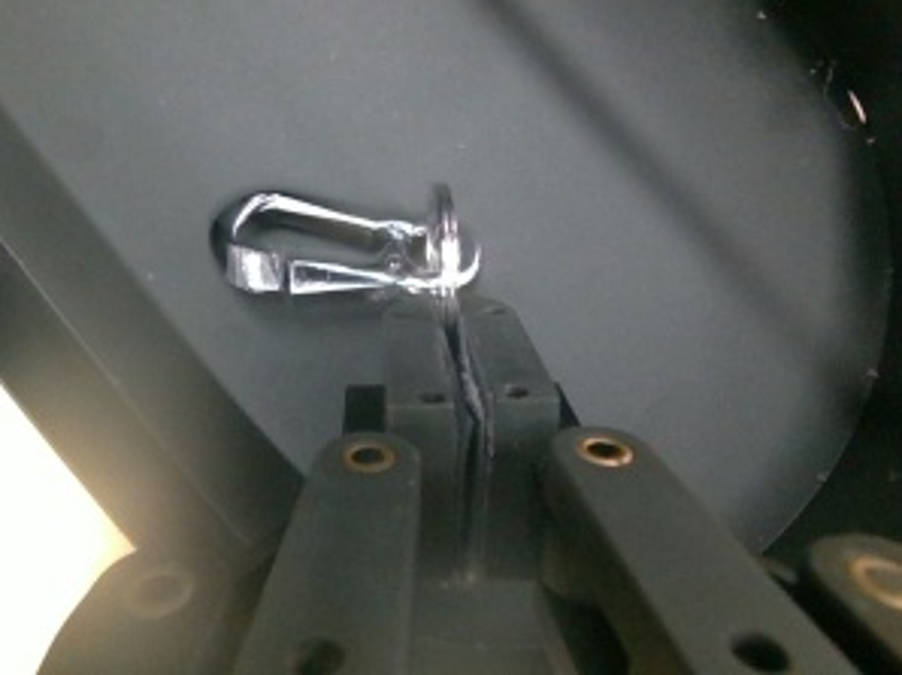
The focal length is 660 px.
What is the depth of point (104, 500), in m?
0.13
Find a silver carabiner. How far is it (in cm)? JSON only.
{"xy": [425, 261], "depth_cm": 12.6}
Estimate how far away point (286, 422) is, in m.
0.13
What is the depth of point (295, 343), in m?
0.13
